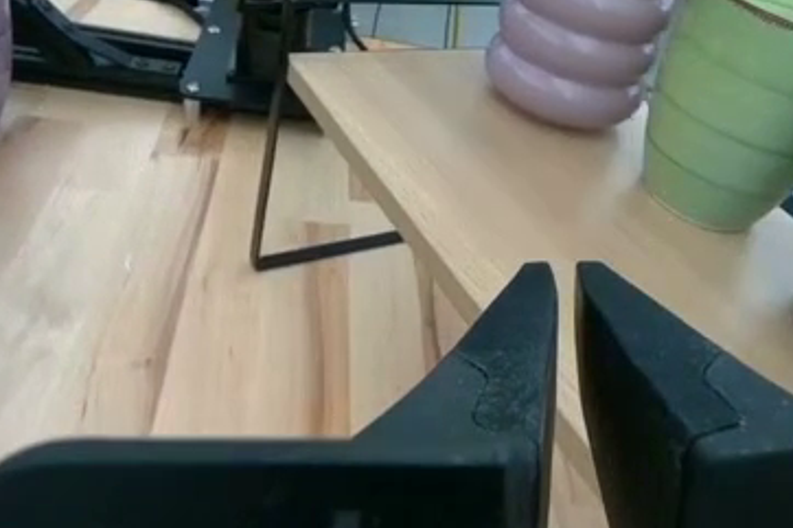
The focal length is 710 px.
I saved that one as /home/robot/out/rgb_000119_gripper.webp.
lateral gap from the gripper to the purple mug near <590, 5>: 3 centimetres to the right
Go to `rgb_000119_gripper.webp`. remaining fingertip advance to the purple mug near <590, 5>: 25 centimetres
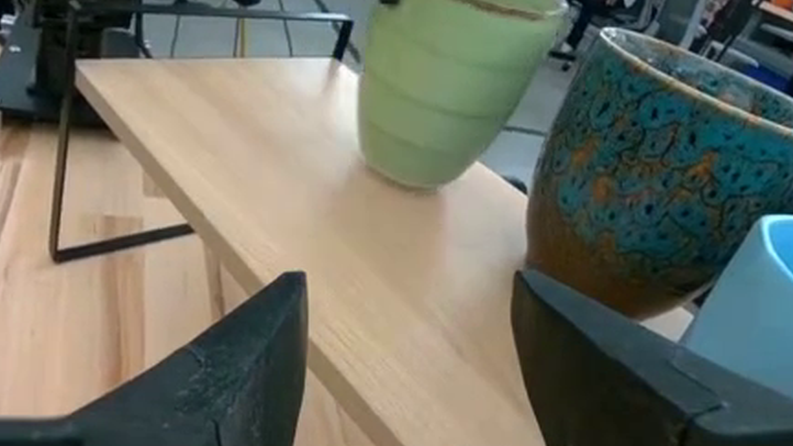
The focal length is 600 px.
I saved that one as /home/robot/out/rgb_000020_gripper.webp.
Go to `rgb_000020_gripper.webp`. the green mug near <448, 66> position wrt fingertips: 3 centimetres to the right; 1 centimetre up; 17 centimetres forward
